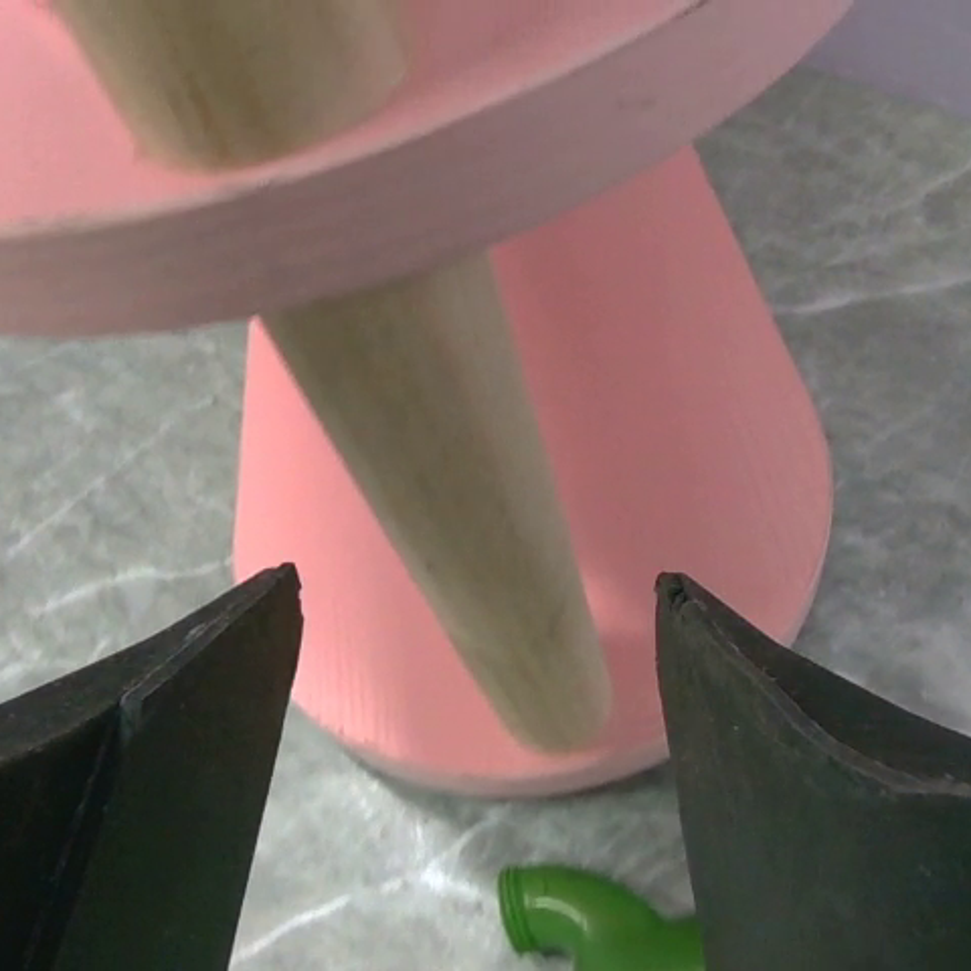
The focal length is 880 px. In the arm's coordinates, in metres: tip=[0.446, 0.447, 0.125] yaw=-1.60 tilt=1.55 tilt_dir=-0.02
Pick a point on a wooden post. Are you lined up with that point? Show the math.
Wooden post: pixel (444, 446)
Going straight down, the gripper lands at: (471, 591)
Offset right in the image ≈ 0.005 m, after correcting for the viewing angle (in raw pixels, the point is left of the landing spot)
Offset up in the image ≈ 0.004 m
Image right, in the arm's axes = (cos(yaw), sin(yaw)) = (cos(-1.60), sin(-1.60)) = (-0.029, -1.000)
Image up, in the arm's axes = (-sin(yaw), cos(yaw)) = (1.000, -0.029)
Move = offset right × image right + offset up × image up = 0.005 × (-0.029, -1.000) + 0.004 × (1.000, -0.029) = (0.004, -0.005) m
Target = tip + move = (0.446, 0.447) + (0.004, -0.005) = (0.450, 0.442) m
Length of the move = √(0.004² + (-0.005)²) = 0.006 m
Lined up (within 0.02 m)? 0.006 < 0.02, so yes
